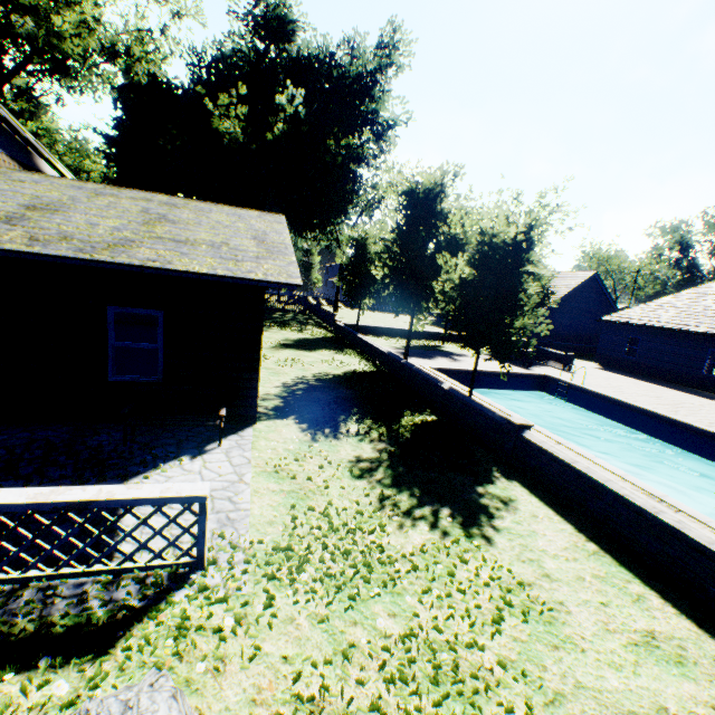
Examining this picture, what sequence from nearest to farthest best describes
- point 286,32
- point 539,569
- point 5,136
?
point 539,569 → point 5,136 → point 286,32

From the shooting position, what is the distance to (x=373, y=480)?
682 centimetres

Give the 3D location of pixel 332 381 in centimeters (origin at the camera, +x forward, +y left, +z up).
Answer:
(1343, 94, -90)

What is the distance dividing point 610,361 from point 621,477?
23.1m

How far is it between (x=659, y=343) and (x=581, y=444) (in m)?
13.2

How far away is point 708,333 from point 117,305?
95.9 feet

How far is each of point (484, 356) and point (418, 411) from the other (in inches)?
584

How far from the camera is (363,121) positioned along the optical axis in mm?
43281

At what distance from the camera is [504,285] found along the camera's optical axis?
11234 mm

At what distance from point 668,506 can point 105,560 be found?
9.72 m

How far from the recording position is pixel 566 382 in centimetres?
1897

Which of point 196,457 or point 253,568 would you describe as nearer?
point 253,568

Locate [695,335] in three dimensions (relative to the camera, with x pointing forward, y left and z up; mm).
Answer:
(22000, -20797, 1341)

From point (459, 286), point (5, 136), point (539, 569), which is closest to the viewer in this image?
point (539, 569)

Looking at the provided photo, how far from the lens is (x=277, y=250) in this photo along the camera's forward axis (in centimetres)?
851

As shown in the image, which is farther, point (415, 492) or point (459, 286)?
point (459, 286)

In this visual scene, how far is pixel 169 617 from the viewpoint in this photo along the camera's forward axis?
3.64 m

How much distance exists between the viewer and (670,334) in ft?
76.4

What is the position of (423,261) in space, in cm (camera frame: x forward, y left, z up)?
(1523, -283, 407)

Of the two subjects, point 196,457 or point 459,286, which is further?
point 459,286

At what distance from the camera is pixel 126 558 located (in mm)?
4125

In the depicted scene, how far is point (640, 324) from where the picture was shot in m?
24.9

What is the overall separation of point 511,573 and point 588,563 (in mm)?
1372
